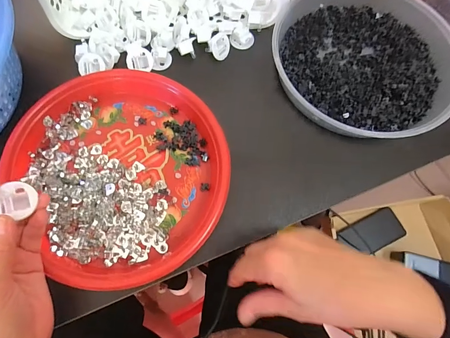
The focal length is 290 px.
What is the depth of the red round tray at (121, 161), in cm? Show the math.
Opposite edges: (0, 176), (229, 176)
True size ≈ 26.2 cm
Size in the image = 229 − 0 = 229 px
Distance from the camera = focal length × true size ÷ size in the image = 290 × 26.2 ÷ 229 = 33.2 cm
